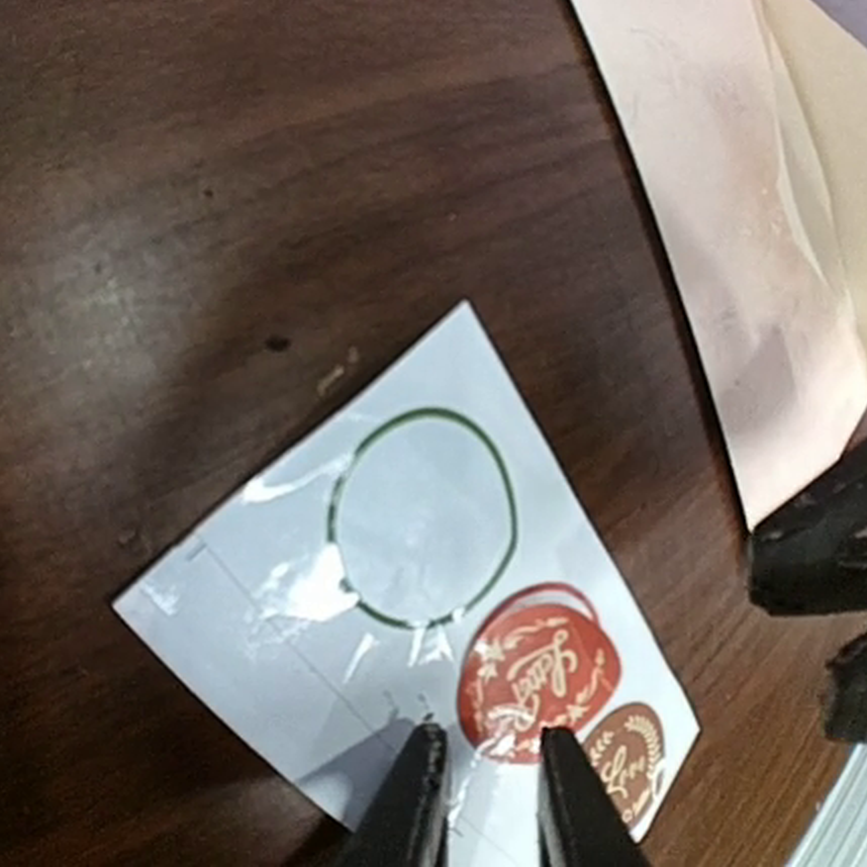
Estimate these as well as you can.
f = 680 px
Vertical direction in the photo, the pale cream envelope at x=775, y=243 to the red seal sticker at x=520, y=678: down.
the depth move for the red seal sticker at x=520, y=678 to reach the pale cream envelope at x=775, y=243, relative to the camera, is farther
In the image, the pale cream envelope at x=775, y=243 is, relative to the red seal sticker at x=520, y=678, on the right.
